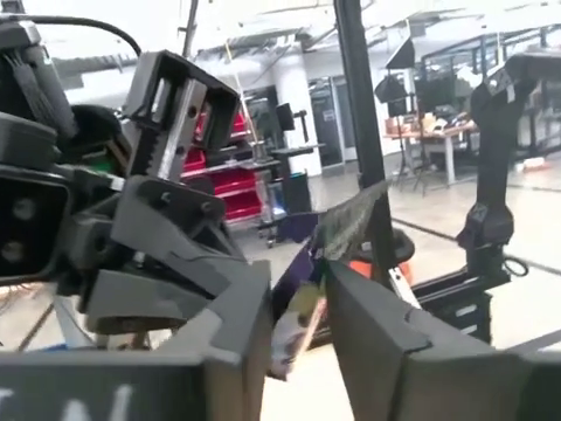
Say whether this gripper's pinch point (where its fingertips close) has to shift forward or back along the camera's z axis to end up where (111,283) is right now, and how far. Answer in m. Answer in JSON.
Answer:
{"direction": "forward", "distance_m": 0.046}

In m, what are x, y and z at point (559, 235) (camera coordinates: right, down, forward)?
(2.115, 0.192, 2.938)

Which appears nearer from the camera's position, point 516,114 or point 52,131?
point 52,131

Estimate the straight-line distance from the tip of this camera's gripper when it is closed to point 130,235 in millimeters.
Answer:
82

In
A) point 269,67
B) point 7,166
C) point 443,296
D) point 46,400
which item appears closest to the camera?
point 46,400

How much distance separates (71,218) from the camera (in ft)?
0.552

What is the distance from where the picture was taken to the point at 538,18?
4.728 m

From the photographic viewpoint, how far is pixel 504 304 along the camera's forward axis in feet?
7.126

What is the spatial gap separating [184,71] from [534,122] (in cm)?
590.8

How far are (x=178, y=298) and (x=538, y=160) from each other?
237.99 inches

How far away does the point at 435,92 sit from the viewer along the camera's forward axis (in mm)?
4979

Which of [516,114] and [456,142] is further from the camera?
[456,142]

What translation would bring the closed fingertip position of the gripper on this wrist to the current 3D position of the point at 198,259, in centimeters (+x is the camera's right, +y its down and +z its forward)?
(-3.9, -0.1, 4.0)

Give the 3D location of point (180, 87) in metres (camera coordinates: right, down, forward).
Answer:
(-0.047, -0.058, 0.176)

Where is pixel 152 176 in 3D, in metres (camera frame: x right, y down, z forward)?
(-0.061, -0.016, 0.177)

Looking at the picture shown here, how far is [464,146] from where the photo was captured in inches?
194.32

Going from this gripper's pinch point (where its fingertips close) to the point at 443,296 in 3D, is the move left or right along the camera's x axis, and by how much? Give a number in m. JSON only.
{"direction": "right", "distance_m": 0.318}

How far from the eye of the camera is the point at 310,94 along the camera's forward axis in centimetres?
495.2

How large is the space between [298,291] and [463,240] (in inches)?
32.12

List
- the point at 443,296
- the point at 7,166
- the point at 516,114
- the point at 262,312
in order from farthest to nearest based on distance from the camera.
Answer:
the point at 443,296
the point at 516,114
the point at 7,166
the point at 262,312

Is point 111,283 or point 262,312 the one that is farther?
point 111,283

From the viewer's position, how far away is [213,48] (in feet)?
15.427

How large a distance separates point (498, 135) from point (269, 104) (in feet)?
14.091

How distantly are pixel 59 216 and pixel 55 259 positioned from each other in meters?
0.019

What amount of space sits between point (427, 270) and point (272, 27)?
360.1 cm

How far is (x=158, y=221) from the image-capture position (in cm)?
15.5

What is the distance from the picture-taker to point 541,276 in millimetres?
2405
